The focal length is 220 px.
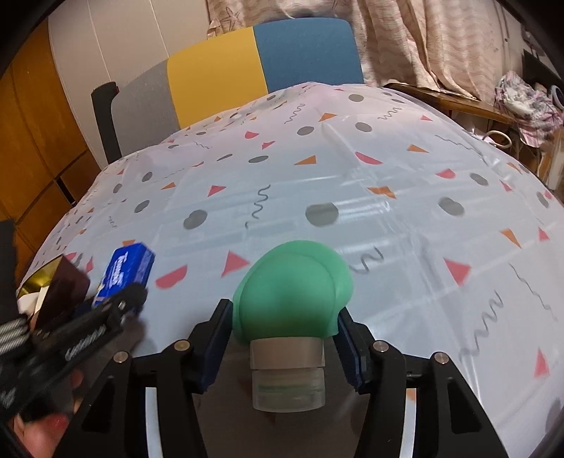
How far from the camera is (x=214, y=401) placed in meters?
0.107

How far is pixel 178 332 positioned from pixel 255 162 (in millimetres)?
254

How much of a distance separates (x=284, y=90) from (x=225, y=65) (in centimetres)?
30.8

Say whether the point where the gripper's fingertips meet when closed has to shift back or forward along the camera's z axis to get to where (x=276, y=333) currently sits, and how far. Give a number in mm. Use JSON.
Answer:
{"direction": "back", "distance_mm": 40}

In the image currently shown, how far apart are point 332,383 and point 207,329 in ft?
0.256

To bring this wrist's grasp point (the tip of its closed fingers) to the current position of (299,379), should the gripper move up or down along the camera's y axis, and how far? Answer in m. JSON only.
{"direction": "down", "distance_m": 0.019}

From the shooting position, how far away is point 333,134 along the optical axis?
30.2cm

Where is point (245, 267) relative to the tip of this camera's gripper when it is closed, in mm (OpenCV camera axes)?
(-30, -19, 47)

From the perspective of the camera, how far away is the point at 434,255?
14.3 cm

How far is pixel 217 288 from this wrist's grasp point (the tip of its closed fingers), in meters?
0.064

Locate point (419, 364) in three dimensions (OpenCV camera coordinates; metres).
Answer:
(0.057, 0.048, 0.065)

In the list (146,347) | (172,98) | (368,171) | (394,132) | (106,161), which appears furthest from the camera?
(106,161)

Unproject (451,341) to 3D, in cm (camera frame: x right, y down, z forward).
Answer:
(11.2, 6.2, 9.8)

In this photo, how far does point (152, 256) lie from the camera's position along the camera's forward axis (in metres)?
0.200

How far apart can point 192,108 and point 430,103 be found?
898mm

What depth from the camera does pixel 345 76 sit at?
1.982 ft

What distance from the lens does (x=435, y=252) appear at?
0.475 ft

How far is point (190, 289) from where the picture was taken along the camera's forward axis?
171mm

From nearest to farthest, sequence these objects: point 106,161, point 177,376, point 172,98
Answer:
point 177,376 < point 172,98 < point 106,161

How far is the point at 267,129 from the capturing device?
1.282 feet

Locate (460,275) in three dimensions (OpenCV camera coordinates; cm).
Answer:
(14.1, 2.3, 12.5)

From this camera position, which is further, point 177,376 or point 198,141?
point 198,141

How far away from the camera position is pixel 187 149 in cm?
46.1

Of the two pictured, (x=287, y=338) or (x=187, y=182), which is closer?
(x=287, y=338)

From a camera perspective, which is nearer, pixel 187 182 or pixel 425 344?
pixel 425 344

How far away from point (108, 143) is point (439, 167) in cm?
138.1

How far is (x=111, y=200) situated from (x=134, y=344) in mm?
411
